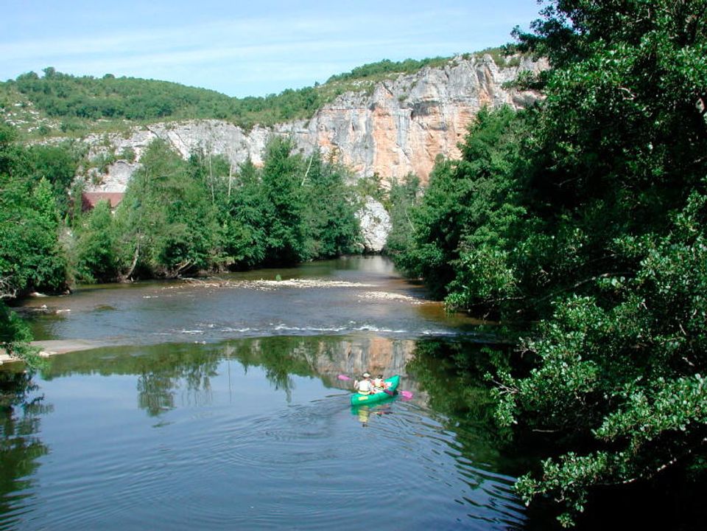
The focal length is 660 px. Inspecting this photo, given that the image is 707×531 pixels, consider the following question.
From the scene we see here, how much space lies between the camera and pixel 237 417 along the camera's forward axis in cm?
1612

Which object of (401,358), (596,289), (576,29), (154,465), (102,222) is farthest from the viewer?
(102,222)

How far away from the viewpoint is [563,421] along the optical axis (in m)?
8.72

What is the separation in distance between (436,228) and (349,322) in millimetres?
10515

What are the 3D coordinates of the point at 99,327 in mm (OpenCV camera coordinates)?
(-10973, 2660, 28750)

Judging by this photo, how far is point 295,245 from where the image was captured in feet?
199

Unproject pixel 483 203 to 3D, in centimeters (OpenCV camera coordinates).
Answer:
(633, -303, 3238)

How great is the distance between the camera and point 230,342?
26.1 meters

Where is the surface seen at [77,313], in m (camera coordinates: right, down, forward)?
(-13.35, 2.30, 32.19)

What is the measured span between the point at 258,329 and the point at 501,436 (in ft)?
52.8

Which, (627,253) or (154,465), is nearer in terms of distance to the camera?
(627,253)

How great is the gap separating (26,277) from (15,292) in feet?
17.3

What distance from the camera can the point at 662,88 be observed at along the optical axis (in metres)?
8.49

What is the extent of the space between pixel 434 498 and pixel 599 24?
27.6ft

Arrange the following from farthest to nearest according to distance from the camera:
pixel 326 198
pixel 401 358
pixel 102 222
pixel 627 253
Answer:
1. pixel 326 198
2. pixel 102 222
3. pixel 401 358
4. pixel 627 253

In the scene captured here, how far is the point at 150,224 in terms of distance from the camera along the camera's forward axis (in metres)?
47.0

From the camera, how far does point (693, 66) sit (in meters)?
7.93

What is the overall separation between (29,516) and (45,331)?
1844cm

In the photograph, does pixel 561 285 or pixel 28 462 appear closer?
pixel 561 285

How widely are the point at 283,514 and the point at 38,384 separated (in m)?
11.9

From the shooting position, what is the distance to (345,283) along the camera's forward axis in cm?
4653

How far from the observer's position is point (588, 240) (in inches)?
390
